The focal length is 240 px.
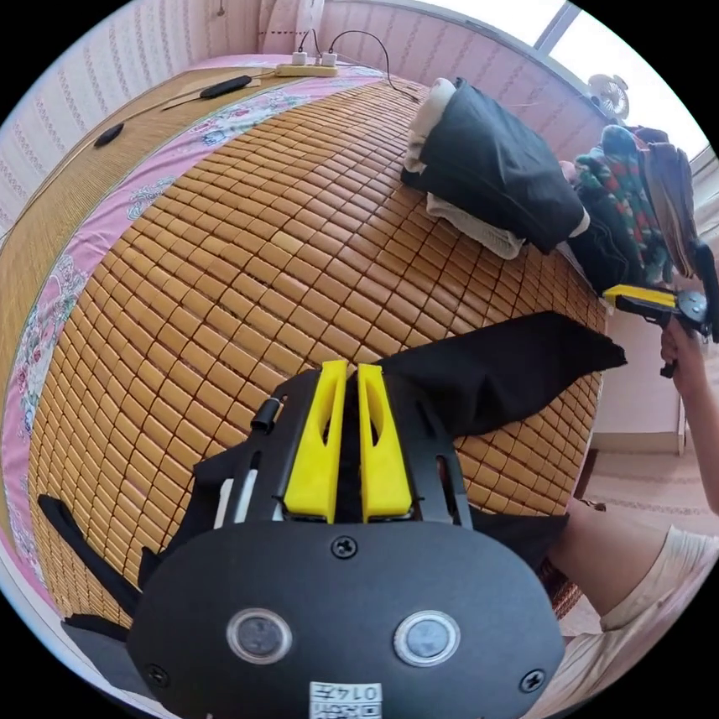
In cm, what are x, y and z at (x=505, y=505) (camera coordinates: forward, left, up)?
(30.0, -24.1, -23.7)

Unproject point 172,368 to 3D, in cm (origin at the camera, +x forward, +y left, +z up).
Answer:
(25.1, 24.5, -1.1)

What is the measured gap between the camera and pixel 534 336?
1.087 feet

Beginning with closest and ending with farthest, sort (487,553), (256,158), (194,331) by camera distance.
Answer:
(487,553)
(194,331)
(256,158)

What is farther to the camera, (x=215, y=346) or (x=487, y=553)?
(x=215, y=346)

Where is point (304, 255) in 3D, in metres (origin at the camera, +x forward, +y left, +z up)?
(0.311, 0.077, 0.148)

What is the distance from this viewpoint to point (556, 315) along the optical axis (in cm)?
35.2

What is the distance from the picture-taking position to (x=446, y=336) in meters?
0.329

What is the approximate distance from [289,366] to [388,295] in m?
0.165

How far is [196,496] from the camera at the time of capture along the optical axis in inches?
8.28

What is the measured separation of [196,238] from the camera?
285mm

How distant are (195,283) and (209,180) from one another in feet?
0.736

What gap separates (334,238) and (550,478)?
569mm

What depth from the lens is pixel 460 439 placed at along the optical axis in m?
0.302

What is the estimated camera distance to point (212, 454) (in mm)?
245

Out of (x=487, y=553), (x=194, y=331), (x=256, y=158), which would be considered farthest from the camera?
(x=256, y=158)

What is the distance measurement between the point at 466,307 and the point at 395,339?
5.35 inches

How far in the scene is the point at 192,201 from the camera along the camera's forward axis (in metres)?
0.291

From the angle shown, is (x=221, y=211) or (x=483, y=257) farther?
(x=483, y=257)

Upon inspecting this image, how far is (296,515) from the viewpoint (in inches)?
2.33

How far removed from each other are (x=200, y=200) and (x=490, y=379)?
0.548m

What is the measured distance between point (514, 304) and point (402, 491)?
42.3 cm

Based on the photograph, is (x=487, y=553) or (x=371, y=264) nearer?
(x=487, y=553)
